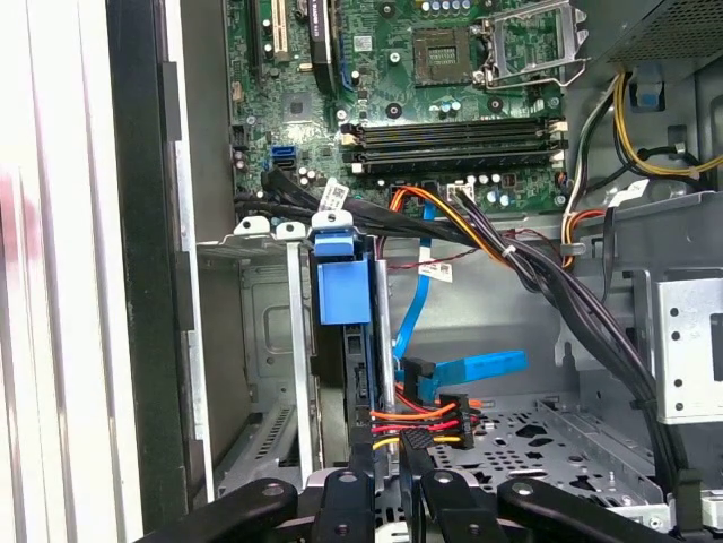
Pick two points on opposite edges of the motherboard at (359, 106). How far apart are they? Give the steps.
Physical size ≈ 24.3 cm
Edge pixels: (231, 106), (562, 106)
Apparent size = 562 − 231 = 331 px
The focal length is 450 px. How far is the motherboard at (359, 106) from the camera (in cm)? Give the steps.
Depth = focal length × physical size ÷ apparent size = 450 × 24.3 ÷ 331 = 33.0 cm
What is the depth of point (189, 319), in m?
0.179
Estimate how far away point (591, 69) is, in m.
0.309
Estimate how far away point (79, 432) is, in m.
0.350
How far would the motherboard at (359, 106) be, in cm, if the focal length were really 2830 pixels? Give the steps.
Depth = focal length × physical size ÷ apparent size = 2830 × 24.3 ÷ 331 = 207.8 cm
